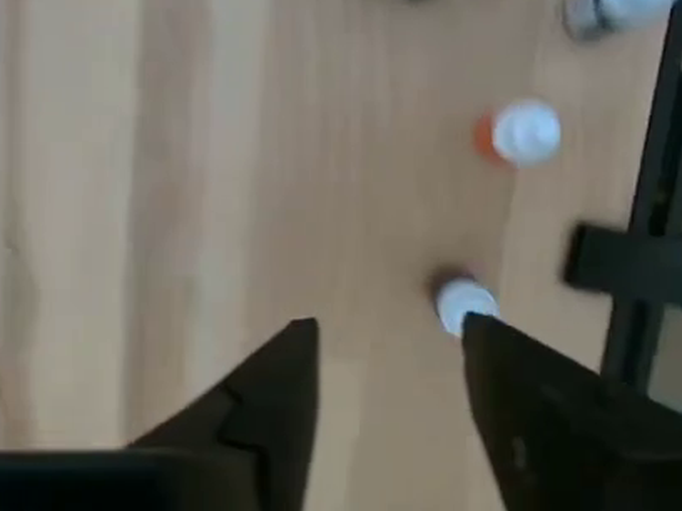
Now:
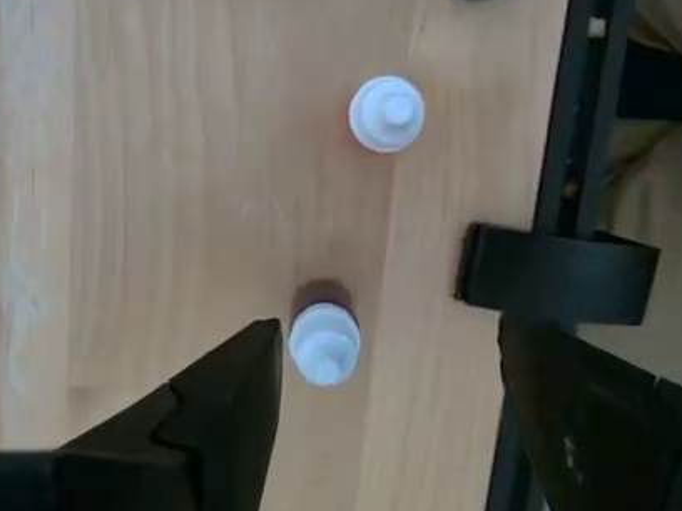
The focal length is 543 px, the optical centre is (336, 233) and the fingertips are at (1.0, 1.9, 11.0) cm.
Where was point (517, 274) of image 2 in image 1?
[616, 265]
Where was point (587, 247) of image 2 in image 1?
[673, 246]
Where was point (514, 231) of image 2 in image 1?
[613, 231]
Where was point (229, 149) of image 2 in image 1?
[382, 158]
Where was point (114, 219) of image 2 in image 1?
[285, 213]
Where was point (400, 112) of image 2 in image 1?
[525, 133]
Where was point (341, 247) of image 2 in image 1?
[470, 237]
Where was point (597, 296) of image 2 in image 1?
out of view
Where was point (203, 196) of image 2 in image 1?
[358, 195]
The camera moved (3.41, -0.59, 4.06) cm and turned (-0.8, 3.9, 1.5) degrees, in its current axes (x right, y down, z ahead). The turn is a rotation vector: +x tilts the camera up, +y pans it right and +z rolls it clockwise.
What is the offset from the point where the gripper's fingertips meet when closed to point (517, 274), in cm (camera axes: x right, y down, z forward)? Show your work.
Same point in image 1: (616, 265)
Lens distortion: small
Corrected for the turn = (616, 265) rotated by (0.8, -3.9, -1.5) degrees = (571, 250)
Parallax in x = 571 - 517 = 54 px
Pixels from centre = 571 - 336 = 235 px
Depth = (focal length * move right - pixels from centre * move ahead) / parallax = (543 * 3.41 - 235 * 4.06) / 54 = (1851.63 - 954.1) / 54 = 897.53 / 54 = 16.6 cm
Right of the camera = (x - centre x) * depth / focal length = (517 - 336) * 16.6 / 543 = 5.5 cm
Down from the camera = (y - centre y) * depth / focal length = (274 - 233) * 16.6 / 543 = 1.3 cm
Offset = (right, down, depth) - fingertips = (5.5, 1.3, 16.6) - (1.0, 1.9, 11.0) = (4.5, -0.6, 5.6) cm
Between the fingers? no
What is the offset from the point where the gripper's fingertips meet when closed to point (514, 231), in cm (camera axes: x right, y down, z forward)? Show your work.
Same point in image 1: (613, 231)
Lens distortion: small
Corrected for the turn = (613, 231) rotated by (0.8, -3.9, -1.5) degrees = (568, 217)
Parallax in x = 568 - 514 = 54 px
Pixels from centre = 568 - 336 = 232 px
Depth = (focal length * move right - pixels from centre * move ahead) / parallax = (543 * 3.41 - 232 * 4.06) / 54 = (1851.63 - 941.92) / 54 = 909.71 / 54 = 16.8 cm
Right of the camera = (x - centre x) * depth / focal length = (514 - 336) * 16.8 / 543 = 5.5 cm
Down from the camera = (y - centre y) * depth / focal length = (231 - 233) * 16.8 / 543 = -0.1 cm
Offset = (right, down, depth) - fingertips = (5.5, -0.1, 16.8) - (1.0, 1.9, 11.0) = (4.5, -2.0, 5.8) cm
Between the fingers? no
